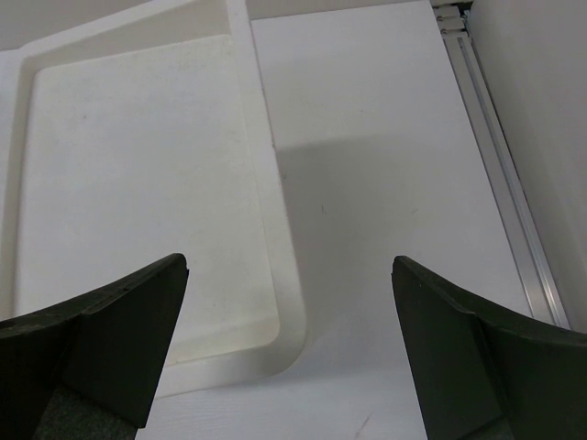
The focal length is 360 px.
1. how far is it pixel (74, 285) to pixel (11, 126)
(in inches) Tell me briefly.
Measured in 3D, the distance from pixel (74, 285) to pixel (11, 126) is 5.2 in.
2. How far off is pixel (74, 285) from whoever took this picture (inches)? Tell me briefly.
Relative to the camera, pixel (74, 285) sits at a depth of 8.8 in.
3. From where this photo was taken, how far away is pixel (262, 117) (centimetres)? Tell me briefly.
The z-distance from the camera to pixel (262, 117) is 21.6 cm.
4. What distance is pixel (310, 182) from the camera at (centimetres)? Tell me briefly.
Along the camera's viewing axis, pixel (310, 182) is 50.3 cm out.
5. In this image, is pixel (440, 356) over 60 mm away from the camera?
yes
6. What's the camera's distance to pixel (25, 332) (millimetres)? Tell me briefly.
Measured from the camera, pixel (25, 332) is 70 mm away.
